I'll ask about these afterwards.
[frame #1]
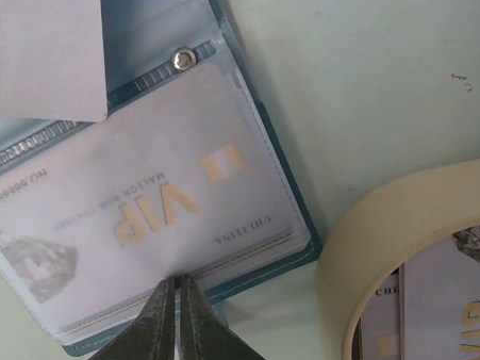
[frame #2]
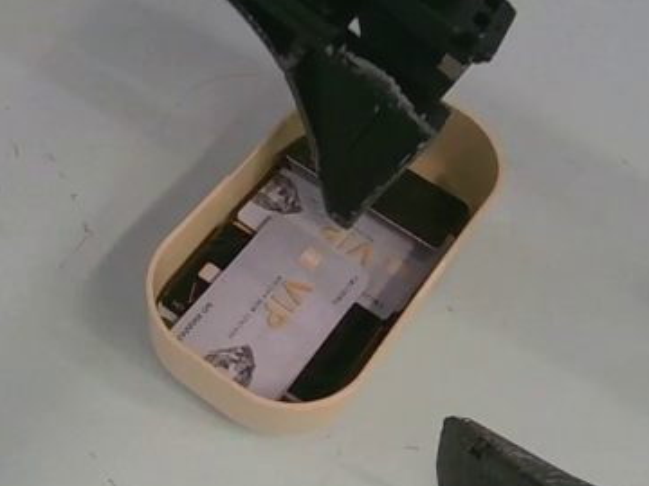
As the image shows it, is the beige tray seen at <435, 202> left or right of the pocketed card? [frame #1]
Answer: Right.
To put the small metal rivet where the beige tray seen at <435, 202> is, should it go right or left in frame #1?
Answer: Right.
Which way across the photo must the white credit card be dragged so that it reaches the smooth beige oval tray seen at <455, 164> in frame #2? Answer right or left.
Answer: Right.
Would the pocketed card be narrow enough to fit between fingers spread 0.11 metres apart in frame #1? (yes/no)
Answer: Yes.
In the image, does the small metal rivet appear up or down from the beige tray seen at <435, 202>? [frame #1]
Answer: Up.
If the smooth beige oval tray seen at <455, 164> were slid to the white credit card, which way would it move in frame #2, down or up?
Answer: Down.
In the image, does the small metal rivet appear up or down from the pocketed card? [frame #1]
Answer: Up.
